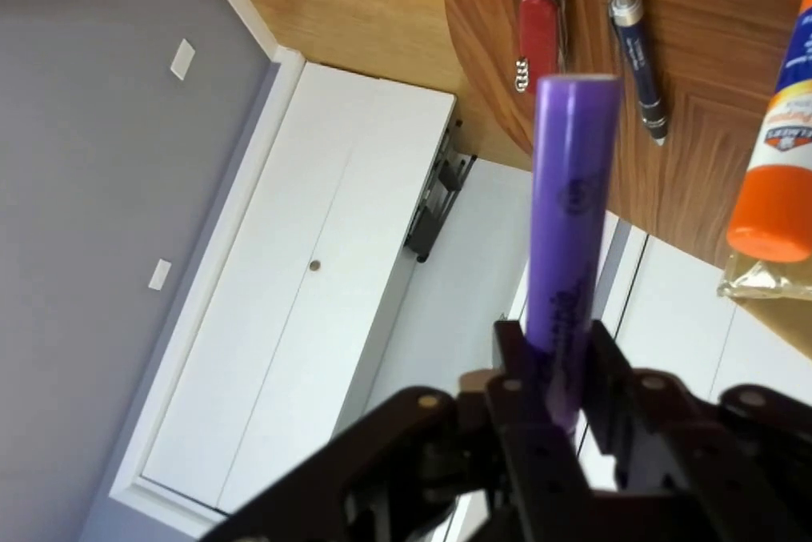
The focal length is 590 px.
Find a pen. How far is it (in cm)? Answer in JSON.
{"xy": [638, 73], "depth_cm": 29.1}
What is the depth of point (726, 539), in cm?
7.8
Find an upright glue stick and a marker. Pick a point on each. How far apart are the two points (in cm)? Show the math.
Upright glue stick: at (802, 144), depth ≈ 19.3 cm
Marker: at (574, 176), depth ≈ 12.3 cm
Offset in the image plane ≈ 9.3 cm
Depth offset = 19.3 - 12.3 = 7.0 cm
Total distance = √(offset in the image plane² + depth offset²) = √(9.3² + 7.0²) = 11.6 cm
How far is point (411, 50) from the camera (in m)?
2.24
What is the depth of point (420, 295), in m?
2.78
